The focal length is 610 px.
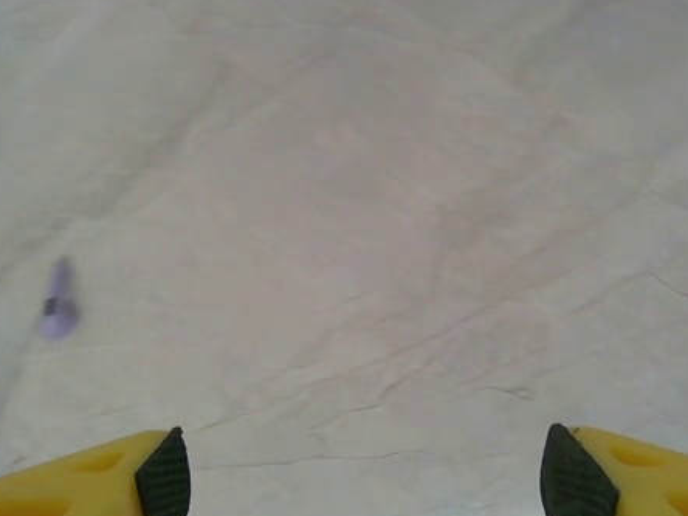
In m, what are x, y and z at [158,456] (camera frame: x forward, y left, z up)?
(0.083, 0.025, -0.027)

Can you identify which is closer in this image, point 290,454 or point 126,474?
point 126,474

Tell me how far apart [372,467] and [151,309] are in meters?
0.115

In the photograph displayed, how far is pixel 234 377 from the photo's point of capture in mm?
259

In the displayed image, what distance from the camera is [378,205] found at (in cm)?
24.3

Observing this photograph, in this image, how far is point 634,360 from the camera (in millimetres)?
226

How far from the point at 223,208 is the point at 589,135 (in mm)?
148

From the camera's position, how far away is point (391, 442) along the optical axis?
0.246 meters

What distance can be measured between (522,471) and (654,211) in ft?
0.363

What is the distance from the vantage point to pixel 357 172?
24.4 cm

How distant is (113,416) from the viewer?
271 millimetres

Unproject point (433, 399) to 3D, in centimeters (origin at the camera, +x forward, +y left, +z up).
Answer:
(24.2, -3.5, -5.5)

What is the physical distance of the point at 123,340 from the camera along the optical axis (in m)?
0.268

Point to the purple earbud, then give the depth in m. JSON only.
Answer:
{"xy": [58, 301], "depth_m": 0.261}

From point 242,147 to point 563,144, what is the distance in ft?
0.420

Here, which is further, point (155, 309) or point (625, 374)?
point (155, 309)

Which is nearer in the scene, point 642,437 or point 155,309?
point 642,437

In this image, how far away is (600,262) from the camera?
0.744 ft
